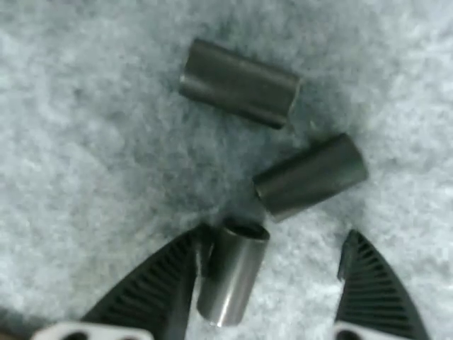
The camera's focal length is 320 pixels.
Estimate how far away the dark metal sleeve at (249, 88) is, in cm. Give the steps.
Real size ≈ 3.1 cm
Edge pixels: (185, 65), (292, 104)
Size in pixels = sqrt((292 - 185)^2 + (104 - 65)^2) = 114 px
Depth = focal length * real size / size in pixels = 320 * 3.1 / 114 = 8.7 cm
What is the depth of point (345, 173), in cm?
9.4
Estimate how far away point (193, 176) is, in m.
0.10
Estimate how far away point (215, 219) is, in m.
0.11
